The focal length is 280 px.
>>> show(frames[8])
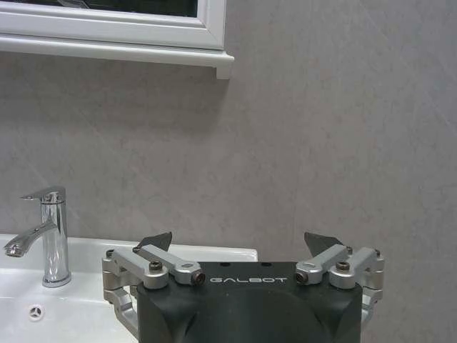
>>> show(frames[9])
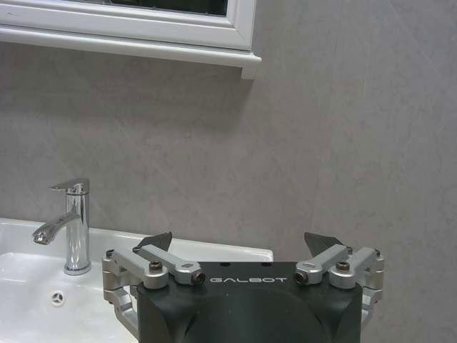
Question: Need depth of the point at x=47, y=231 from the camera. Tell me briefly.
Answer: 456 millimeters.

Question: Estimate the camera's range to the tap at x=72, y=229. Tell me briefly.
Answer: 545 millimeters from the camera.

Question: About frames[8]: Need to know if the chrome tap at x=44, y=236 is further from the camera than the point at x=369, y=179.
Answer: no

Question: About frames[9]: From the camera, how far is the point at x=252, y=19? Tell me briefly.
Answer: 471 millimeters.

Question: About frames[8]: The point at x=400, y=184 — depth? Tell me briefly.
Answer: About 626 millimeters.

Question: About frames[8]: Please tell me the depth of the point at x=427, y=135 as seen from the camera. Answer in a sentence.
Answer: The camera is 616 millimeters from the point at x=427, y=135.

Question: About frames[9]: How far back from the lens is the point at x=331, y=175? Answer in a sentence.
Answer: Its depth is about 614 millimeters.

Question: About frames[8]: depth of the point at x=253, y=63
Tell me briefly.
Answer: Close to 591 millimeters.

